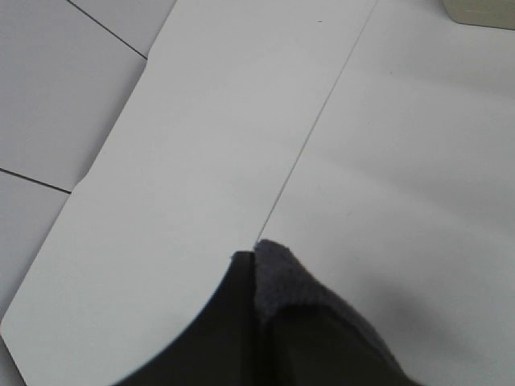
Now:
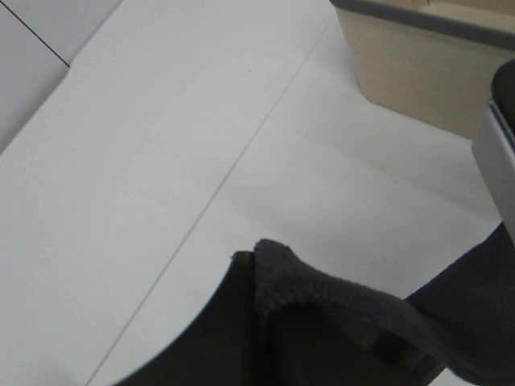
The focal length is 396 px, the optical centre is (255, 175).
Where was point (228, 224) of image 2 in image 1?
[320, 177]
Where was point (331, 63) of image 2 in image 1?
out of view
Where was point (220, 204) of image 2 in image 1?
[310, 159]
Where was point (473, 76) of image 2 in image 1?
out of view
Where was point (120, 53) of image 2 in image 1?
[188, 34]
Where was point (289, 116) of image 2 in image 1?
[368, 58]
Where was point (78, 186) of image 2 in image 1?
[173, 165]
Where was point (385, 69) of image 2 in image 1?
out of view
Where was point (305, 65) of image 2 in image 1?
[377, 1]
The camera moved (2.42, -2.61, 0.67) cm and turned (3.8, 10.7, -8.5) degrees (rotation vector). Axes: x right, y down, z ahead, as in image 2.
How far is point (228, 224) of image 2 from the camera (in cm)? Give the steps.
In image 1: (320, 177)
Lens distortion: small
Corrected for the turn = (320, 177) rotated by (-3.8, -10.7, 8.5) degrees = (243, 207)
Shift in y = 207 − 224 = -17 px
Pixels from centre = 207 − 175 = 32 px
Depth = (focal length × move down − pixels from centre × move ahead) ÷ shift = (396 × (-2.61) − 32 × 0.67) ÷ (-17) = (-1033.56 − 21.44) ÷ (-17) = -1055 ÷ (-17) = 62.1 cm
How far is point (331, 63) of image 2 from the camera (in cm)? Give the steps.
In image 1: out of view, so can't triangulate
Depth by eye ≈ 71.0 cm
